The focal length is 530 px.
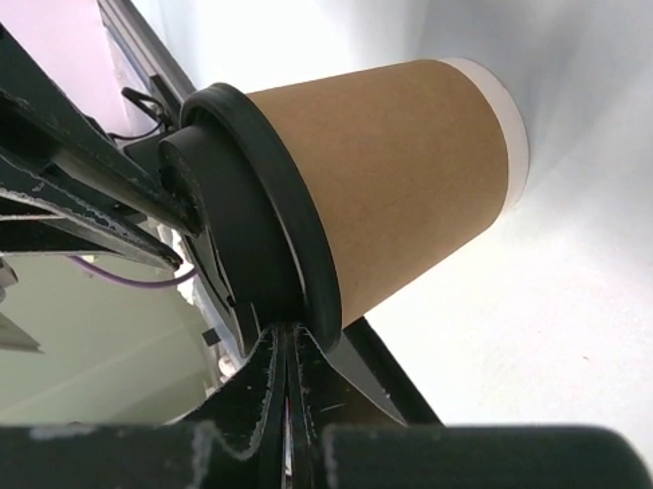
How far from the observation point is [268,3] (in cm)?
28.5

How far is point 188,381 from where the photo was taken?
2.069m

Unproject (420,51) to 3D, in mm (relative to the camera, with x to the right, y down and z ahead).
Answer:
(34, -71, 198)

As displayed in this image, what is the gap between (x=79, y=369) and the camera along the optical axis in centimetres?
177.1

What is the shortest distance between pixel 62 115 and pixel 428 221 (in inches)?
4.40

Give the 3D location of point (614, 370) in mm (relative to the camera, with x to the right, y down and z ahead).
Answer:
(96, 42, 177)

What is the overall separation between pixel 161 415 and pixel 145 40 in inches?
73.08

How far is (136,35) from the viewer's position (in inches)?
22.26

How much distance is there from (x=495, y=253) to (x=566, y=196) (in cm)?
4.4

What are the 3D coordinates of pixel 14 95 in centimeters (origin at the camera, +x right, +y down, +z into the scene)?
(-8.9, -4.3, 14.5)

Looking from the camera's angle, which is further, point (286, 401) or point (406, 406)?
point (406, 406)

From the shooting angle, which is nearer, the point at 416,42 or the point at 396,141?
the point at 396,141

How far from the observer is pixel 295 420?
0.257 feet

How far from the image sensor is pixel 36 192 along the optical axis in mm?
146

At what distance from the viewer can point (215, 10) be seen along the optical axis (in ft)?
1.152

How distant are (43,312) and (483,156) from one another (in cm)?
176.2

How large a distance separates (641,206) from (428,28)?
0.093m

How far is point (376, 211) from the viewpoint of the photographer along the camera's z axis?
0.459ft

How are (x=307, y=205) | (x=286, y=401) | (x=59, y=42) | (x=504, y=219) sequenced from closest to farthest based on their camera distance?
(x=286, y=401) → (x=307, y=205) → (x=504, y=219) → (x=59, y=42)

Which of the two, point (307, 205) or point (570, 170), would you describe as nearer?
point (307, 205)

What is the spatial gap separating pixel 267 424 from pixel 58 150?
0.418ft

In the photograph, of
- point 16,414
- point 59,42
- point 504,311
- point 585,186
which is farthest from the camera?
point 16,414

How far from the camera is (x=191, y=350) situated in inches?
78.72
